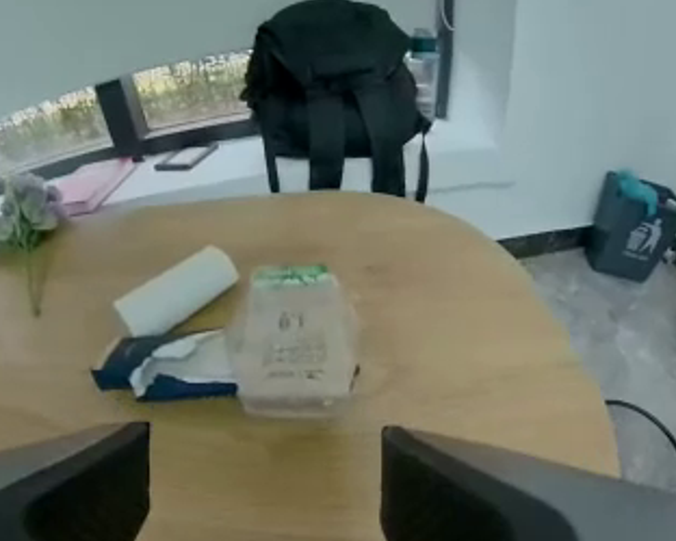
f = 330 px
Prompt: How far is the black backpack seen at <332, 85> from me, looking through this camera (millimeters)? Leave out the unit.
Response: 627

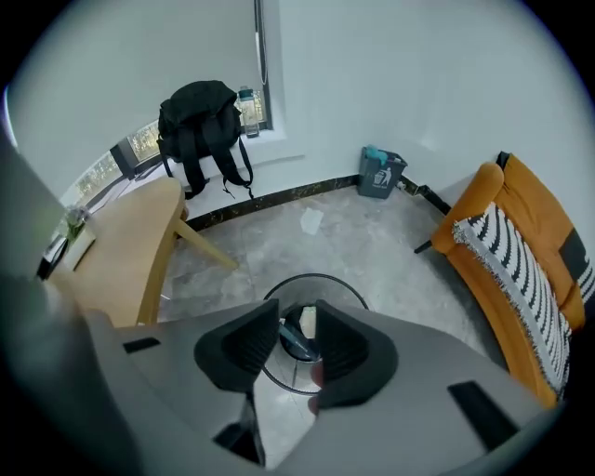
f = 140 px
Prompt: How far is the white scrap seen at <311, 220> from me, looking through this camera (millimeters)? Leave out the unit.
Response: 762

